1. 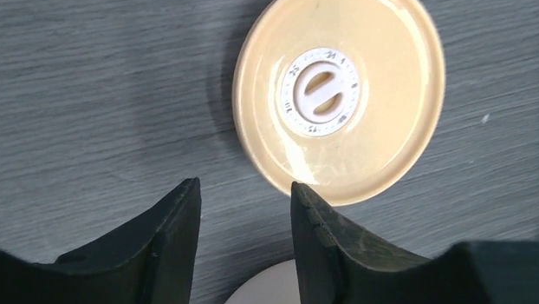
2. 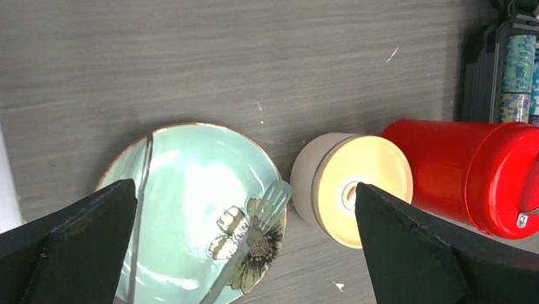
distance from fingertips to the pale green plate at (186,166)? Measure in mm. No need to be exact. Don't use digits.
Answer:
two hundred thirty-two millimetres
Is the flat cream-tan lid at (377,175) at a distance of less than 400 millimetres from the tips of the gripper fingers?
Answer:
yes
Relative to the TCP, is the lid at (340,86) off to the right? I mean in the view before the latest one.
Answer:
yes
